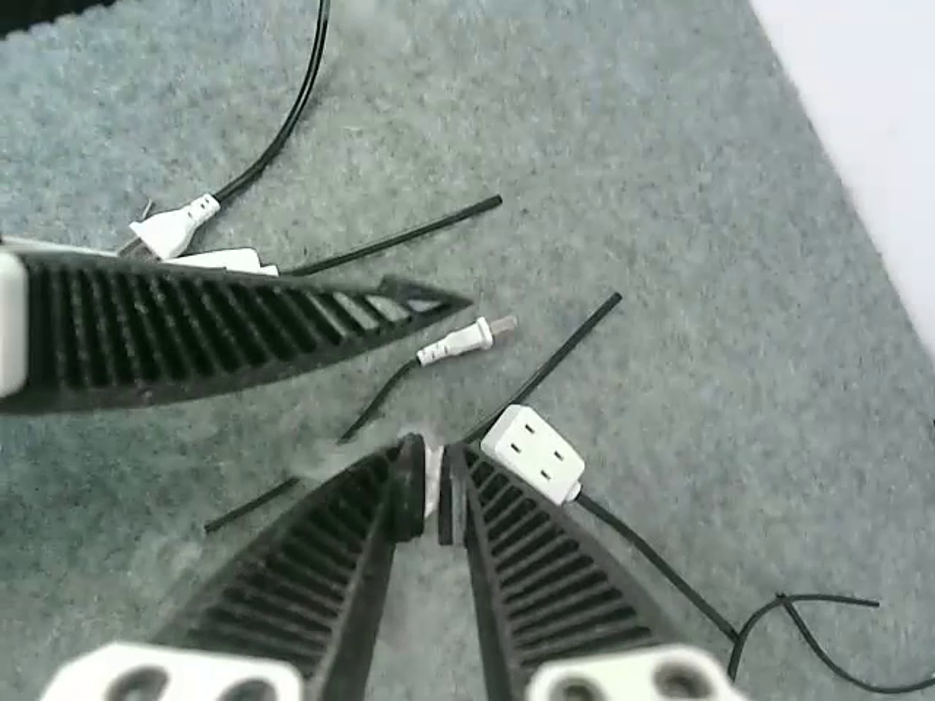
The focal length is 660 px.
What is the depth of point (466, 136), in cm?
36.7
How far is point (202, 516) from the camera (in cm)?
29.6
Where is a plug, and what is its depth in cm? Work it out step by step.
Pixel: (520, 441)
Edge pixels: (495, 422), (579, 481)
Size in the image = sqrt((579 - 495)^2 + (481 - 422)^2) = 103 px
Actual size ≈ 5.2 cm
Depth = focal length * actual size / size in the image = 660 * 5.2 / 103 = 33.3 cm
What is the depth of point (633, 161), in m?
0.398
